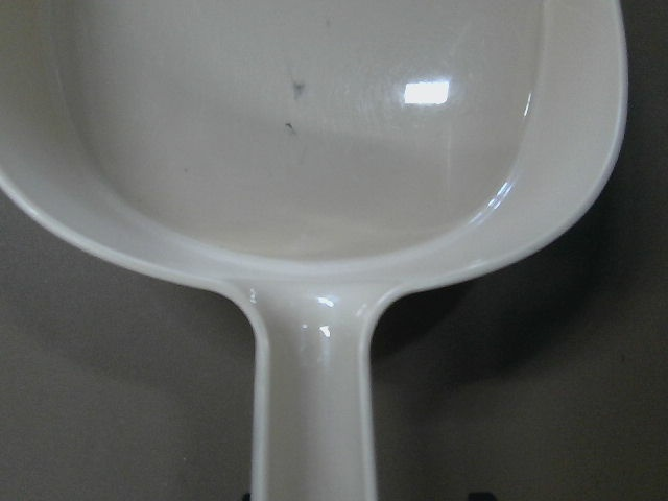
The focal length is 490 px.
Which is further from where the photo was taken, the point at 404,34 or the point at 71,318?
the point at 404,34

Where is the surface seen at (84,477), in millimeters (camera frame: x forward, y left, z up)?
(171, 88, -79)

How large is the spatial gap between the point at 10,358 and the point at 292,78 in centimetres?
14.8

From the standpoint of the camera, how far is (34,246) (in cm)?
17.8

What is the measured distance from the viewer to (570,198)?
0.192 m

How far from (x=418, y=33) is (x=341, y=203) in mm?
81

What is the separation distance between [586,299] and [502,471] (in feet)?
0.258

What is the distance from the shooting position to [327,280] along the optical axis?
0.167m

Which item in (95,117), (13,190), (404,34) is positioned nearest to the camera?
(13,190)

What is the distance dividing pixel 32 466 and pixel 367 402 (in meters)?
0.122

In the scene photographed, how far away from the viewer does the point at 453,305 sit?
19.6 centimetres

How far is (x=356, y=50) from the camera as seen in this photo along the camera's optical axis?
0.202 m

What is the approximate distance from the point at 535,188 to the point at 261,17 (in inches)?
5.21

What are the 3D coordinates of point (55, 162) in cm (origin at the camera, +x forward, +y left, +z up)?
(17.4, 10.0, 3.3)

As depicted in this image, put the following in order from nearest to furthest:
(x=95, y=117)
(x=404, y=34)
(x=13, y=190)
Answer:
(x=13, y=190) → (x=95, y=117) → (x=404, y=34)

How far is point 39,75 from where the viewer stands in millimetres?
180

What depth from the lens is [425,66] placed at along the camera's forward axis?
20.5cm

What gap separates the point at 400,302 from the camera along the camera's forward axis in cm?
19.3

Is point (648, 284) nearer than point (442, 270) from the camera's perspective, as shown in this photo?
No

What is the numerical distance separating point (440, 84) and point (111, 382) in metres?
0.175

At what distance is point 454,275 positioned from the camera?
0.177 meters

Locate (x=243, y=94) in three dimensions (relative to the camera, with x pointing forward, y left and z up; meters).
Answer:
(0.193, 0.036, 0.063)
